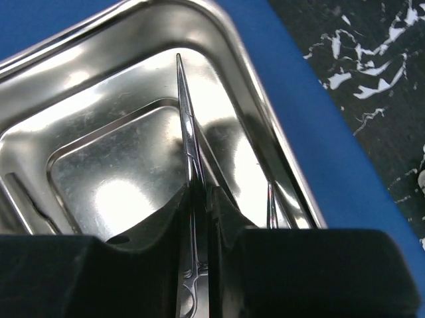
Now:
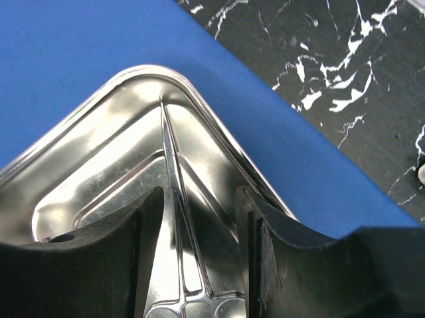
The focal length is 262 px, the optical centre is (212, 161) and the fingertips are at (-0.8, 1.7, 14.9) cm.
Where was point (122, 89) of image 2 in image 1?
[145, 11]
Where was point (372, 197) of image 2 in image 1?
[374, 190]
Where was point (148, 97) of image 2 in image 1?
[168, 33]
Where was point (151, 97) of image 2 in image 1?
[172, 34]
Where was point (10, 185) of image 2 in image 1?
out of view
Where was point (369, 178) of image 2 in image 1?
[374, 172]
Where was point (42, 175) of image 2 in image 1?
[19, 96]
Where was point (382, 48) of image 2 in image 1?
[421, 42]
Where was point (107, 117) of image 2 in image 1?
[116, 44]
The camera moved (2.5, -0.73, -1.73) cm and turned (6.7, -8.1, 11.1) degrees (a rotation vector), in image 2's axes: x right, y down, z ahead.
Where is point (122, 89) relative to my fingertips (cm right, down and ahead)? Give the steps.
Match in image 1: (145, 11)
Lens distortion: small
With the camera's turn undone = (145, 11) rotated by (-6.7, 8.1, -11.1) degrees = (163, 64)
Disparity in x = 163 − 122 = 41 px
Pixels from centre = 163 − 212 = -49 px
Depth = (focal length × move right − pixels from centre × move ahead) / disparity = (262 × 2.5 − (-49) × (-1.73)) / 41 = (655 − 84.77) / 41 = 570.23 / 41 = 13.9 cm
Right of the camera = (x − centre x) × depth / focal length = (122 − 212) × 13.9 / 262 = -4.8 cm
Down from the camera = (y − centre y) × depth / focal length = (89 − 161) × 13.9 / 262 = -3.8 cm
Offset = (right, down, depth) − fingertips = (-4.8, -3.8, 13.9) − (-0.8, 1.7, 14.9) = (-4.0, -5.5, -1.0) cm
Between the fingers? no
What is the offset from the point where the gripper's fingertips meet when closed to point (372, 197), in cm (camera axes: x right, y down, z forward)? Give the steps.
Match in image 1: (374, 190)
Lens distortion: small
With the camera's turn undone = (374, 190) rotated by (-6.7, 8.1, -11.1) degrees = (439, 186)
Disparity in x = 439 − 372 = 67 px
Pixels from centre = 439 − 212 = 227 px
Depth = (focal length × move right − pixels from centre × move ahead) / disparity = (262 × 2.5 − 227 × (-1.73)) / 67 = (655 − (-392.71)) / 67 = 1047.71 / 67 = 15.6 cm
Right of the camera = (x − centre x) × depth / focal length = (372 − 212) × 15.6 / 262 = 9.5 cm
Down from the camera = (y − centre y) × depth / focal length = (197 − 161) × 15.6 / 262 = 2.1 cm
Offset = (right, down, depth) − fingertips = (9.5, 2.1, 15.6) − (-0.8, 1.7, 14.9) = (10.3, 0.4, 0.7) cm
Between the fingers? no
